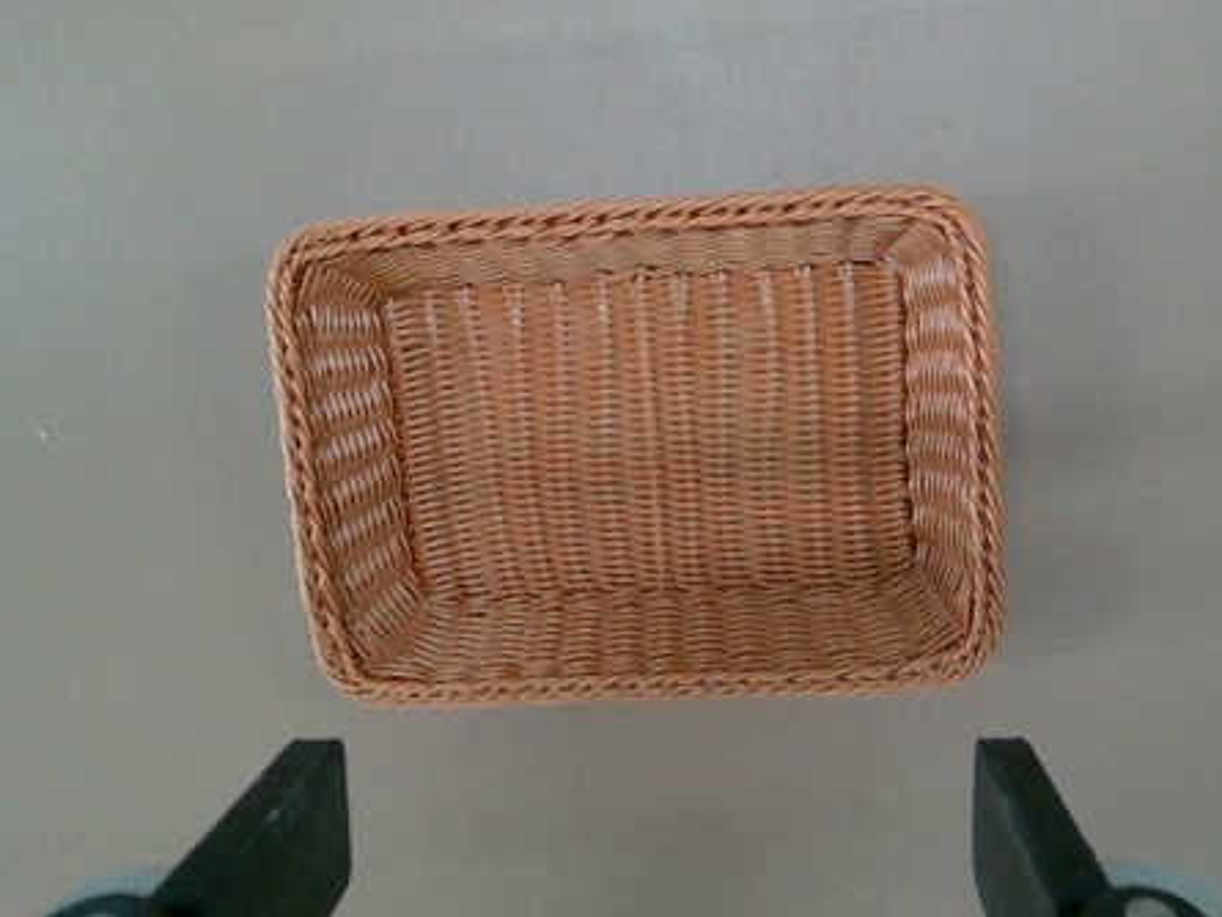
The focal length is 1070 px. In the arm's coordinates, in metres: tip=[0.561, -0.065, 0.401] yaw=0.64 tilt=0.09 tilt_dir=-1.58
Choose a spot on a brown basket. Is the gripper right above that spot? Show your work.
Brown basket: at (616, 446)
Going straight down, the gripper lands at: (753, 357)
Offset right in the image ≈ -0.073 m
Offset up in the image ≈ -0.046 m
Image right, in the arm's axes = (cos(yaw), sin(yaw)) = (cos(0.64), sin(0.64)) = (0.802, 0.597)
Image up, in the arm's axes = (-sin(yaw), cos(yaw)) = (-0.597, 0.802)
Move = offset right × image right + offset up × image up = -0.073 × (0.802, 0.597) + (-0.046) × (-0.597, 0.802) = (-0.031, -0.080) m
Target = tip + move = (0.561, -0.065) + (-0.031, -0.080) = (0.530, -0.145) m
Distance to move = √((-0.031)² + (-0.080)²) = 0.086 m
Lined up (within 0.02 m)? 0.086 ≥ 0.02, so no
